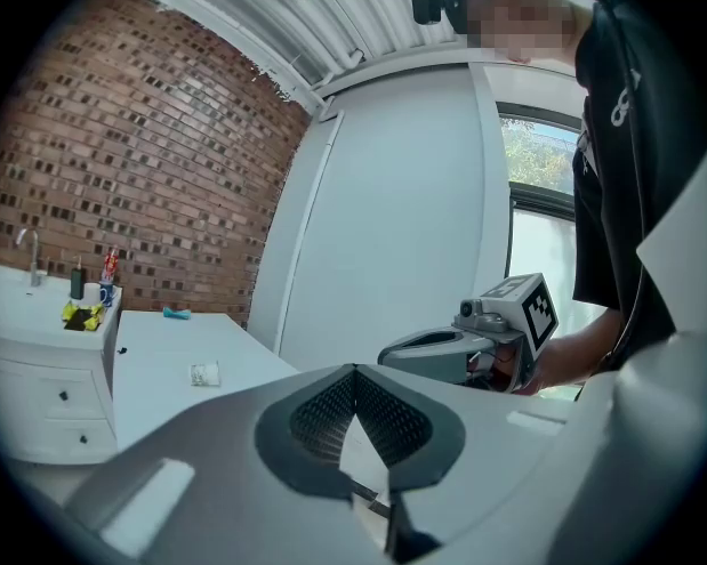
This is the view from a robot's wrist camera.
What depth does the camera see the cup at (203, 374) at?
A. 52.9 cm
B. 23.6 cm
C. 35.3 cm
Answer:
C
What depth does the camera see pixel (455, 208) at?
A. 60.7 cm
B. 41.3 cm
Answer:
A
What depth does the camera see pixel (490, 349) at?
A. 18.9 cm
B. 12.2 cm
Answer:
B
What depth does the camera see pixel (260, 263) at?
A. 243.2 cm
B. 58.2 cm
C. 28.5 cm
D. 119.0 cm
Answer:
D
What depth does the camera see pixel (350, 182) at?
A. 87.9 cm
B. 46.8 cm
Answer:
A
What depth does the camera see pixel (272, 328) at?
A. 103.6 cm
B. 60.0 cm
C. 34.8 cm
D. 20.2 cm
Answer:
A
